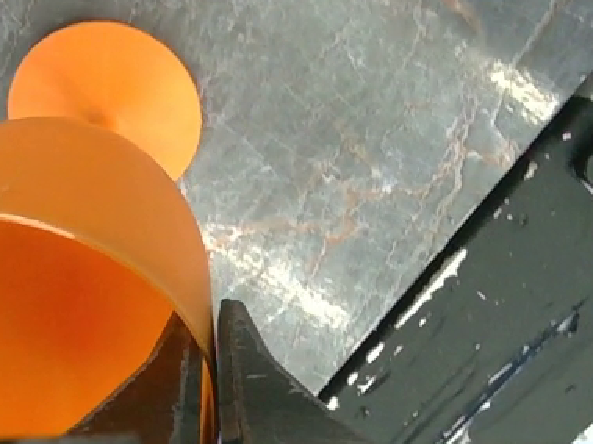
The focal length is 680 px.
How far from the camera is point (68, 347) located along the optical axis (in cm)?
15.9

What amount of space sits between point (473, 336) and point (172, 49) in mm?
183

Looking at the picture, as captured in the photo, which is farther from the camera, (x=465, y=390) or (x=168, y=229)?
(x=465, y=390)

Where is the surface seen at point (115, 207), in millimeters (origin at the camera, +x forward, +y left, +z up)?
(115, 32, 3)

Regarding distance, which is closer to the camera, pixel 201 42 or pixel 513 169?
pixel 201 42

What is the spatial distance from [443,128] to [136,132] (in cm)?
12.2

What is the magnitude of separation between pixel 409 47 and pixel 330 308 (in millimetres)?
115

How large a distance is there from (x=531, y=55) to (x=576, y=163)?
0.051 m

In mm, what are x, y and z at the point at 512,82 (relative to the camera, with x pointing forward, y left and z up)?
(276, -84, 55)

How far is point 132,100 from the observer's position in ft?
0.820

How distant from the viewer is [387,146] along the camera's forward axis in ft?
0.917

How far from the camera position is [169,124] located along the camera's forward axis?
25.6 cm

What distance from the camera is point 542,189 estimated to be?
294 mm

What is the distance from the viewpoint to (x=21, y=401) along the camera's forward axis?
0.488 ft

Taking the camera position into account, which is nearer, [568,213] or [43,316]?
[43,316]

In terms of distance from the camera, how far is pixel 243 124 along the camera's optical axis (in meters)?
0.269

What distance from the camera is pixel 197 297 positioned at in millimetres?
119
